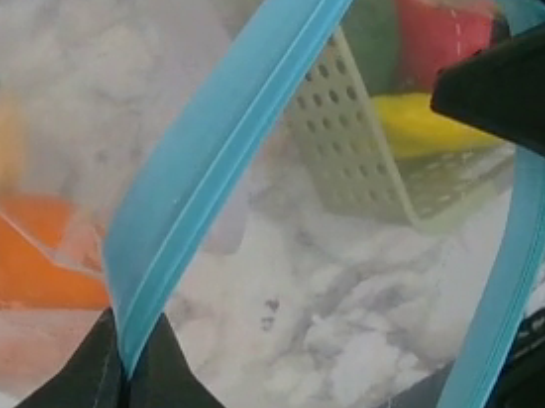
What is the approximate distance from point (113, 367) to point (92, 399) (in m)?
0.013

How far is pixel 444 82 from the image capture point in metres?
0.219

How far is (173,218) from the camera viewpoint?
11.6 cm

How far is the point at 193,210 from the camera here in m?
0.116

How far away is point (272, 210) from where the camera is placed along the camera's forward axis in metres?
0.474

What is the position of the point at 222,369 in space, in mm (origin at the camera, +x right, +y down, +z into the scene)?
(-30, 97, 454)

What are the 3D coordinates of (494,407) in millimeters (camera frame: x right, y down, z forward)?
(156, 145, 573)

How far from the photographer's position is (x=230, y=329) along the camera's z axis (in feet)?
1.498

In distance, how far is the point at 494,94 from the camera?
0.213 metres

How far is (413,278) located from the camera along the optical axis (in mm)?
534

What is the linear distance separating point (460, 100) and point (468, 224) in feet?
1.174

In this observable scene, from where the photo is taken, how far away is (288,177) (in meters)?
0.480
